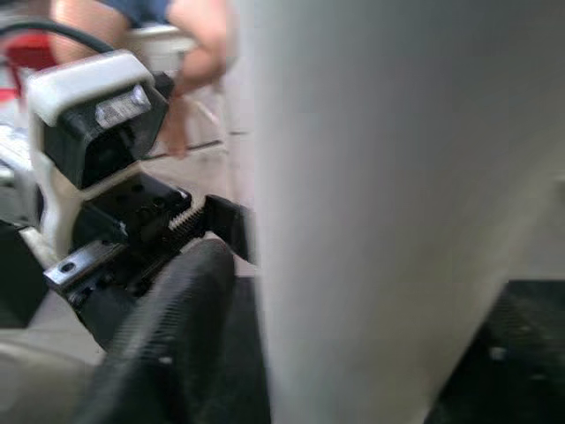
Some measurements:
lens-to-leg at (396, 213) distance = 4.9 cm
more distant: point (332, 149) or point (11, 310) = point (11, 310)
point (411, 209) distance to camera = 4.9 cm
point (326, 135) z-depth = 4.5 cm
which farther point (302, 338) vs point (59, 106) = point (59, 106)
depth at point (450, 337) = 6.0 cm
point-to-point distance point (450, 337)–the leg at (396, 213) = 2.7 cm
